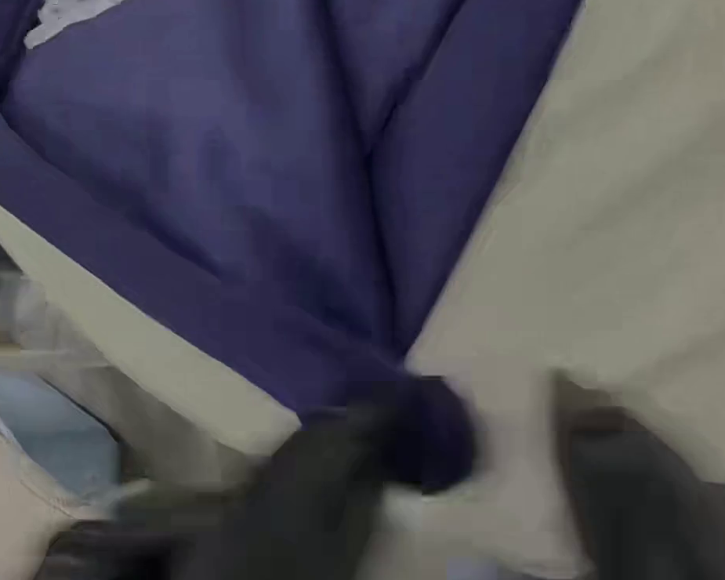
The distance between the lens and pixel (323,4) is 7.0 in.
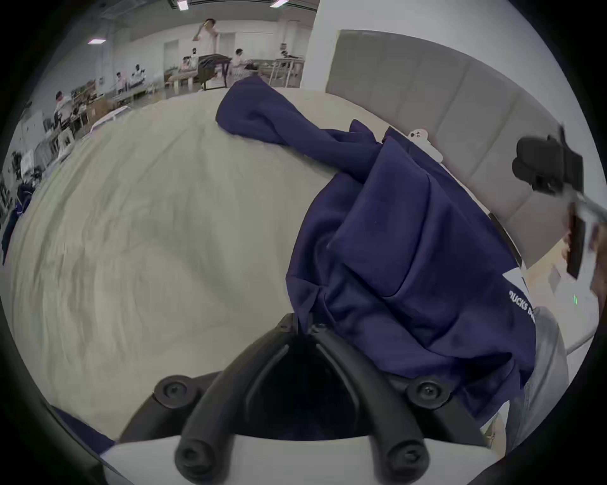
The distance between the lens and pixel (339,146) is 7.0 in.
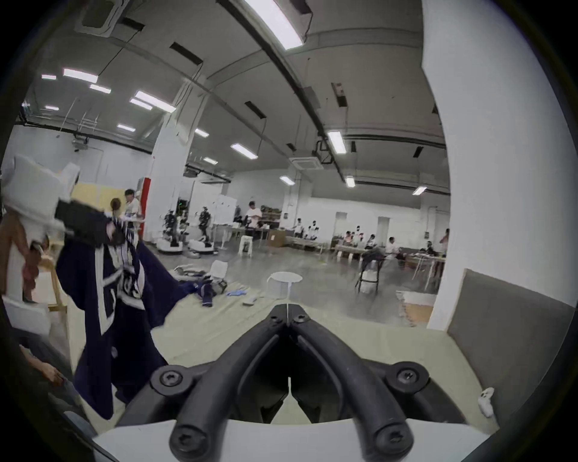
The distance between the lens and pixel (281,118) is 242.0 in.
